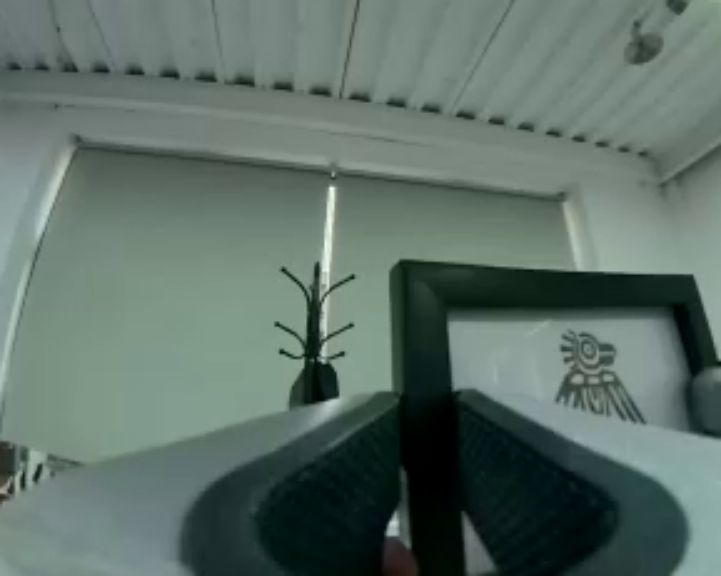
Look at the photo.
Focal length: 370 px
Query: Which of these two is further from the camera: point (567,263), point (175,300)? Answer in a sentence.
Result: Point (567,263) is farther.
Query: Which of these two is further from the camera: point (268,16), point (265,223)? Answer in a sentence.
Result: Point (265,223) is farther.
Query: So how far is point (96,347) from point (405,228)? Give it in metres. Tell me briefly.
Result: Straight line: 1.85 metres.
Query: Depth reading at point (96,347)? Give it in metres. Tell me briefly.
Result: About 1.85 metres from the camera.
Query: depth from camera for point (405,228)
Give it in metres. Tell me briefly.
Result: 2.26 metres, roughly.
